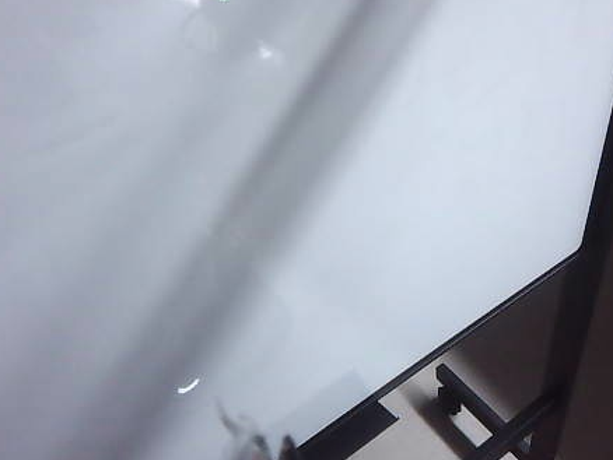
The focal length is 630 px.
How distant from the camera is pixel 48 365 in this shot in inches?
15.29

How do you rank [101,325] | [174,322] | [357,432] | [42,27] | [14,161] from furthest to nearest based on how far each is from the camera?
[357,432]
[174,322]
[101,325]
[14,161]
[42,27]

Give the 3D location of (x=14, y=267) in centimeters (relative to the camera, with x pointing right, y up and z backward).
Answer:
(-15.2, -2.0, -34.1)

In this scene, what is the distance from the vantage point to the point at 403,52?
1.360 ft

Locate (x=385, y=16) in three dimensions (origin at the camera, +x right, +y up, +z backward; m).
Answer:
(0.049, 0.133, -0.389)

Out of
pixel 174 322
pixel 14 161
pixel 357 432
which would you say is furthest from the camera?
pixel 357 432

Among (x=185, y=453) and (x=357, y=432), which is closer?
(x=185, y=453)

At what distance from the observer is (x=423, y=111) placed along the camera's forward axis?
1.498 ft

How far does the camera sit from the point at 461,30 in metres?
0.434

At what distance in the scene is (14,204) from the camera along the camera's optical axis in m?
0.321

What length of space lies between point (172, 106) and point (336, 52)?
0.354 feet

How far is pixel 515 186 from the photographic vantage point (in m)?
0.588

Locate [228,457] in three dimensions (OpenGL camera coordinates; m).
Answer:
(-0.065, -0.193, -0.550)

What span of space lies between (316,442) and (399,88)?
357 mm

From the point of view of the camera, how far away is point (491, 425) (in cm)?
120.2

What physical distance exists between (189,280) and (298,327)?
0.415 ft

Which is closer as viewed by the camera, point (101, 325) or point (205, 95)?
point (205, 95)

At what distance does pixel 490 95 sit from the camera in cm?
49.2

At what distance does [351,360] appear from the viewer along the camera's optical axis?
22.87 inches

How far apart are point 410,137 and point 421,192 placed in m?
0.060

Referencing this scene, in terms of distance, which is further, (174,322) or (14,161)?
(174,322)

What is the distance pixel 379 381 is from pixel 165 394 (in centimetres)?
24.4

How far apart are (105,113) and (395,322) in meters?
0.357
